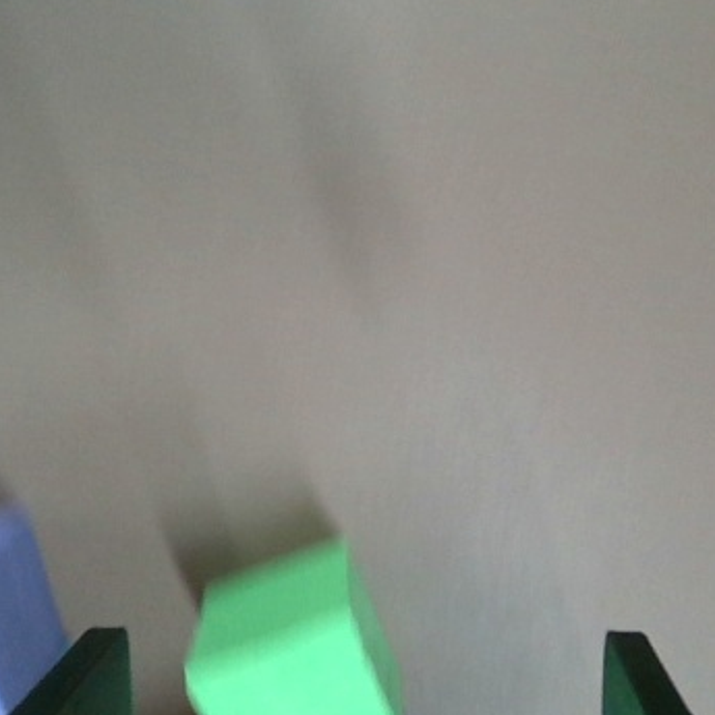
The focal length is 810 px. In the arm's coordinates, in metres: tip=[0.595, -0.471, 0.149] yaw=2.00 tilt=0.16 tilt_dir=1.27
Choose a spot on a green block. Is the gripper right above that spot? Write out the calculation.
Green block: at (291, 678)
Going straight down, the gripper lands at: (344, 458)
Offset right in the picture ≈ -0.021 m
Offset up in the picture ≈ -0.052 m
Picture right, in the arm's axes = (cos(yaw), sin(yaw)) = (cos(2.00), sin(2.00)) = (-0.416, 0.909)
Picture up, in the arm's axes = (-sin(yaw), cos(yaw)) = (-0.909, -0.416)
Move = offset right × picture right + offset up × picture up = -0.021 × (-0.416, 0.909) + (-0.052) × (-0.909, -0.416) = (0.056, 0.003) m
Goal = tip + move = (0.595, -0.471) + (0.056, 0.003) = (0.651, -0.468) m
Distance to move = √(0.056² + 0.003²) = 0.056 m
Lined up (within 0.02 m)? 0.056 ≥ 0.02, so no
